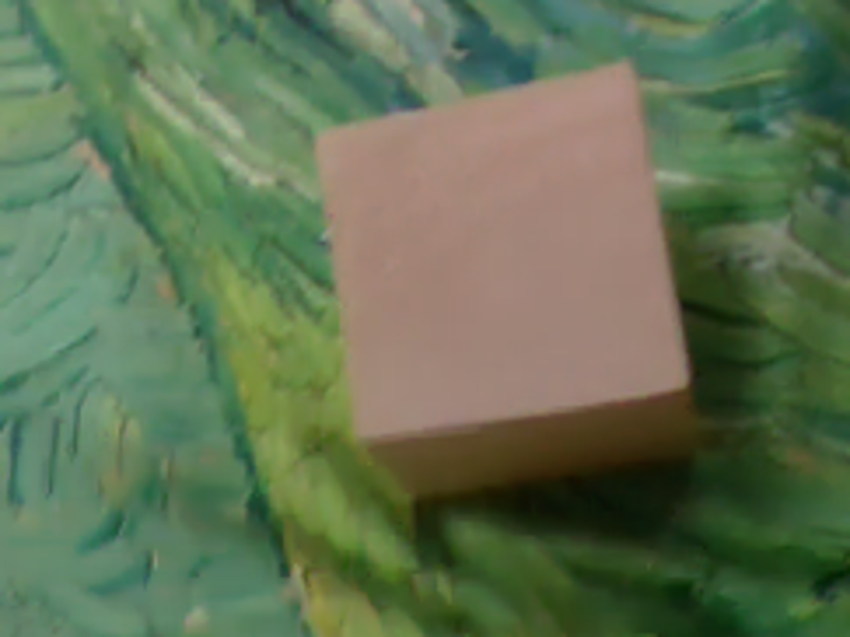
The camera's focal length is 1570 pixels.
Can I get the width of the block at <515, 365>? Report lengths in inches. roughly 2 inches
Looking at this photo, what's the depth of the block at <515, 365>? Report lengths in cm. Its depth is about 27 centimeters.
